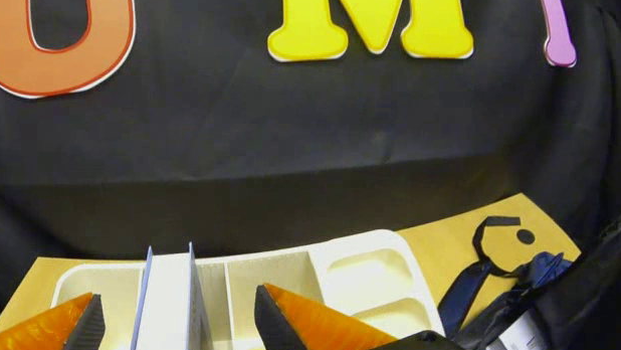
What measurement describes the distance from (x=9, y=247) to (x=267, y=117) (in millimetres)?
582

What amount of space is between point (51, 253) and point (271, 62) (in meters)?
0.556

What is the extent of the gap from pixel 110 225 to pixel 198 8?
39.5cm

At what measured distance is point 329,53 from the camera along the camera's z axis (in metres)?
0.402

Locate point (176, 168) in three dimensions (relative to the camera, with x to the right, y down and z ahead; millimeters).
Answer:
(-184, -9, 410)

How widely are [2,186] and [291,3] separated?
55.7cm

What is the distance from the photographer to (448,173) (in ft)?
1.781

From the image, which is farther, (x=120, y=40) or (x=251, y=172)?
(x=251, y=172)

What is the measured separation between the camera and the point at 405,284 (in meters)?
0.290

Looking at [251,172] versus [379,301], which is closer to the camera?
[379,301]

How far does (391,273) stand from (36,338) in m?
0.296

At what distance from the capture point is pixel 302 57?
395 mm

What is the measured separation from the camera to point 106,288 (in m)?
0.232

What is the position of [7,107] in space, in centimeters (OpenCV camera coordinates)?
(-41.8, -10.9, 28.7)

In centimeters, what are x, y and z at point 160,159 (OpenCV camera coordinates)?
(-20.4, -2.3, 39.9)

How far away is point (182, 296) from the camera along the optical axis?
0.175m

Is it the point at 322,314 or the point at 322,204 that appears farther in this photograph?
the point at 322,204

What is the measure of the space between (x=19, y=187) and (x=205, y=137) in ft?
1.075

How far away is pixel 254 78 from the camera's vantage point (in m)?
0.390

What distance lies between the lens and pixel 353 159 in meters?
0.473

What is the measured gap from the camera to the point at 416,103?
0.461 m

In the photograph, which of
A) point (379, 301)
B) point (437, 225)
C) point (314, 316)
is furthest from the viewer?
point (437, 225)

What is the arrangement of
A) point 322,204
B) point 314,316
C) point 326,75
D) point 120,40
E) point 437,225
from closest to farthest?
point 314,316, point 120,40, point 326,75, point 322,204, point 437,225
